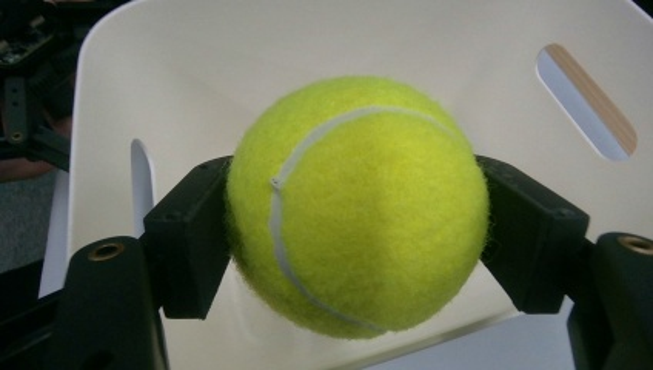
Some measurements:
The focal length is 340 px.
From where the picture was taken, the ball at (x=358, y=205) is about 7.0 cm away.
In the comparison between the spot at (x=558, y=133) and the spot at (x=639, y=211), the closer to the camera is the spot at (x=639, y=211).
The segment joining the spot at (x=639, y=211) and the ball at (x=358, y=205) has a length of 19.2 cm.
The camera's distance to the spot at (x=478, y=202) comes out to 7.9 cm.
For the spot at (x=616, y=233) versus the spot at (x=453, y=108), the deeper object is the spot at (x=453, y=108).
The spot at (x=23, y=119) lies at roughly 18.5 cm from the camera.
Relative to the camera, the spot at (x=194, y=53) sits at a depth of 20.0 cm.
